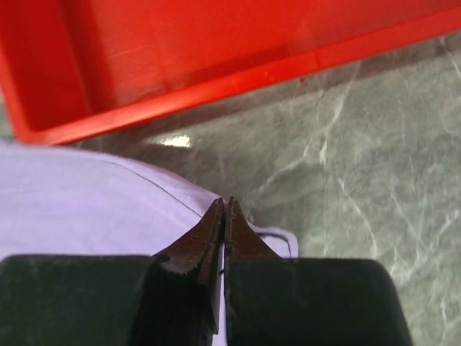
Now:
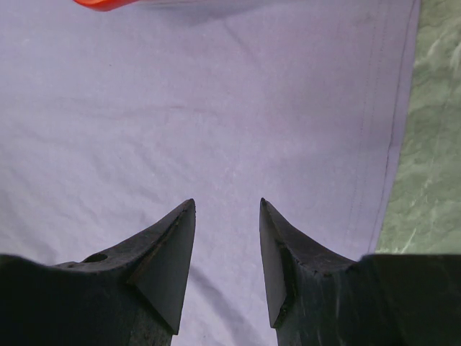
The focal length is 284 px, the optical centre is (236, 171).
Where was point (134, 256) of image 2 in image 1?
on the gripper
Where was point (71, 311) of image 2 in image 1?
on the gripper
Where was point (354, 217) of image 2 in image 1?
hidden
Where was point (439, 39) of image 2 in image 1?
[308, 145]
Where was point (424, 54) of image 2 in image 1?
[301, 155]
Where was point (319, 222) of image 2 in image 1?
hidden
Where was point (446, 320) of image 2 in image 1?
on the gripper
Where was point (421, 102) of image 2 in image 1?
[306, 189]
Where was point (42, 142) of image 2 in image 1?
out of view
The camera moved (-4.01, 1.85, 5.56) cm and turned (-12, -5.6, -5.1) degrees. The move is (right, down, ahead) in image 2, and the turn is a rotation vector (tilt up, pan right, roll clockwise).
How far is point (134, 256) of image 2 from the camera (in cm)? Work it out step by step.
In image 1: it moves with the camera, so can't triangulate
Estimated depth: about 7.6 cm
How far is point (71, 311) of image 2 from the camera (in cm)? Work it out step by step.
In image 1: it moves with the camera, so can't triangulate
Estimated depth: about 4.6 cm
